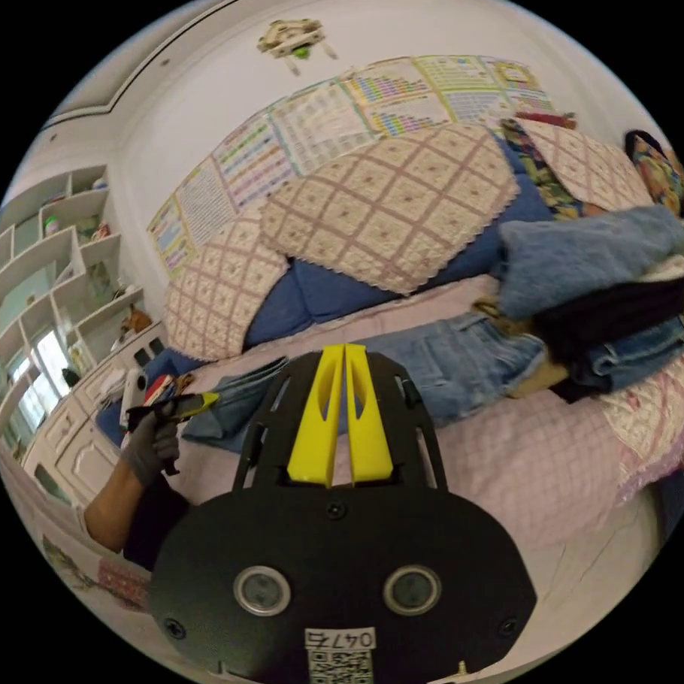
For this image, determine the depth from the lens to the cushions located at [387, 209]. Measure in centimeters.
64.5 cm
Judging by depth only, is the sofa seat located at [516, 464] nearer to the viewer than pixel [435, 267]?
yep
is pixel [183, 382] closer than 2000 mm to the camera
yep
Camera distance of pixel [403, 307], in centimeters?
66.5 cm
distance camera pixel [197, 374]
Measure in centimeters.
103.0 cm
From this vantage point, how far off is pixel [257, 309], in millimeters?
888 mm
